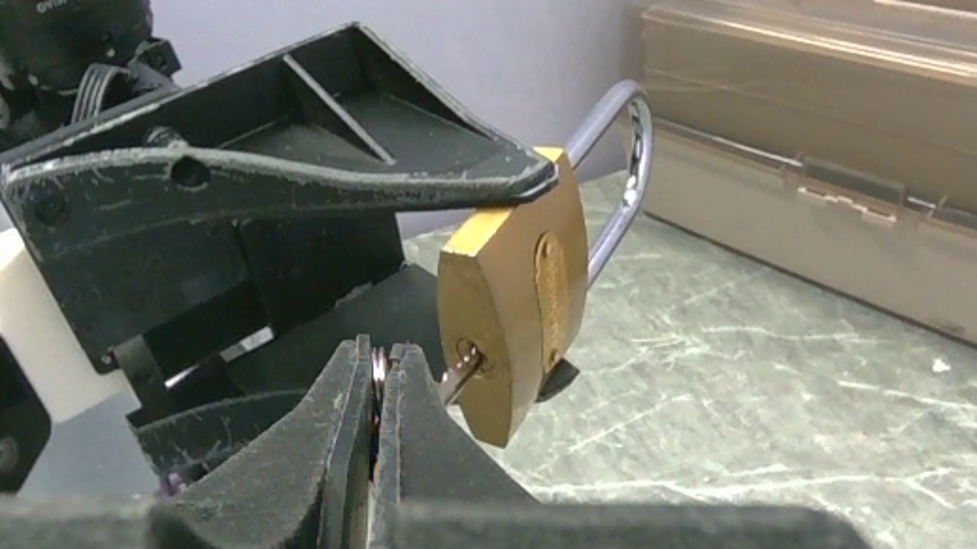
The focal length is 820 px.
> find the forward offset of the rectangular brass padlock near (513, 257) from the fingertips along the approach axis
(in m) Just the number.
0.030
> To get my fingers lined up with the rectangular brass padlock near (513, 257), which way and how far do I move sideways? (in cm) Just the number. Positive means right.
2.7
